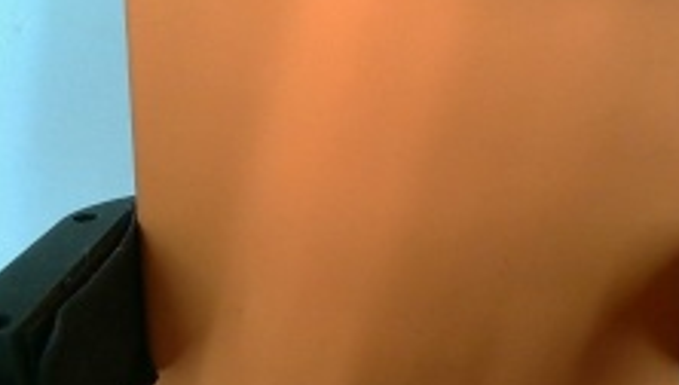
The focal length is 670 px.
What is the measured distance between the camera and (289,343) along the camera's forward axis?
0.278 feet

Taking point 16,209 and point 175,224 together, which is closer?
point 175,224

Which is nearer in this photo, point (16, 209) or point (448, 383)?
point (448, 383)

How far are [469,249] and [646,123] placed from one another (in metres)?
0.025

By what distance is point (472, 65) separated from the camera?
0.075m

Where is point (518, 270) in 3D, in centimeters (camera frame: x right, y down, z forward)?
(2.2, 1.0, 8.1)

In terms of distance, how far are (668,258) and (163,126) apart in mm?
63

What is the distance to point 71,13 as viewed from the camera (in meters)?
0.214

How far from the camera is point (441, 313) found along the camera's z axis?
0.083m

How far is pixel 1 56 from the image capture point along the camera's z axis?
21.6cm

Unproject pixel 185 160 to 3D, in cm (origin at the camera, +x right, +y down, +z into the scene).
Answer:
(-1.8, -0.4, 8.0)

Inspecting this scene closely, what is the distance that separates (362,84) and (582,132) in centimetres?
2.6

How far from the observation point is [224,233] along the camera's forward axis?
8.2cm

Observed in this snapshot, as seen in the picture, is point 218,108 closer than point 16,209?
Yes

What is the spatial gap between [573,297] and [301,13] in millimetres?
47

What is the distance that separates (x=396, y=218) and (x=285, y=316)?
19mm

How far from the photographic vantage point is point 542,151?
0.077m

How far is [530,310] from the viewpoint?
0.269ft

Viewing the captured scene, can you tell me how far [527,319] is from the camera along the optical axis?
0.082m

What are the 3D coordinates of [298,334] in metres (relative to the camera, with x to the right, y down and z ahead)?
(-0.005, 0.018, 0.084)
